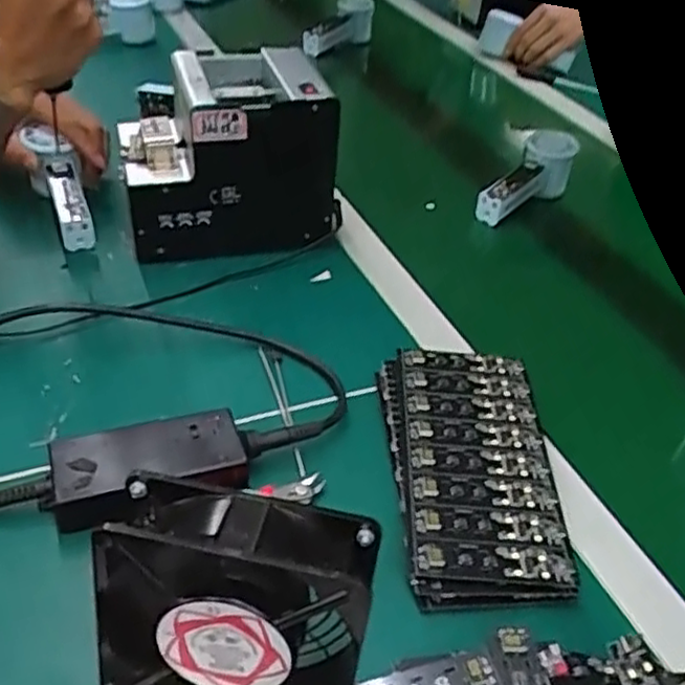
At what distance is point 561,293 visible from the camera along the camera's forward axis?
2.553 feet

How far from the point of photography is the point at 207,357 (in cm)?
56.6

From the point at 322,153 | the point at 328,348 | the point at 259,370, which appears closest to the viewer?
the point at 259,370

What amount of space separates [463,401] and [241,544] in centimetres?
26.6

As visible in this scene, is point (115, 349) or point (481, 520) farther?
point (115, 349)

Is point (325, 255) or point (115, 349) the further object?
point (325, 255)

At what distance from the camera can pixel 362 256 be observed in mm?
723

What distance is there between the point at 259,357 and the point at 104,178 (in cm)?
30.3

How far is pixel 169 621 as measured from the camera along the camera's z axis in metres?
0.320

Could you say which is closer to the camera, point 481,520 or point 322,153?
point 481,520

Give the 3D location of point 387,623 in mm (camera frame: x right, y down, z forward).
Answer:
(26, 161, 418)

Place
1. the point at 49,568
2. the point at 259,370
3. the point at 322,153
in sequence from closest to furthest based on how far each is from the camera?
the point at 49,568, the point at 259,370, the point at 322,153

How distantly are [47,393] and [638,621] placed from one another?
42.1 cm

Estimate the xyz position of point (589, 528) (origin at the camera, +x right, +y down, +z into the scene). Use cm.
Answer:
(15.5, 11.7, 45.8)

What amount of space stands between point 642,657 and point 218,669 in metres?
0.215

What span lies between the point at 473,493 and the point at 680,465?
0.238 m

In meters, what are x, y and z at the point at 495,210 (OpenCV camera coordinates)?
(0.162, -0.140, 0.768)

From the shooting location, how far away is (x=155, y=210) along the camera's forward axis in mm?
622

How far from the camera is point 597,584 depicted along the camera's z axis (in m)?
0.435

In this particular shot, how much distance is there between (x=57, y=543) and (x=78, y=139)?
44.7cm

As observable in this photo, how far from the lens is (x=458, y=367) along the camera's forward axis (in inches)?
21.88

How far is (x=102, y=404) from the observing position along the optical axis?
0.537 metres

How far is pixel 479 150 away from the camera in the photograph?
1413 mm
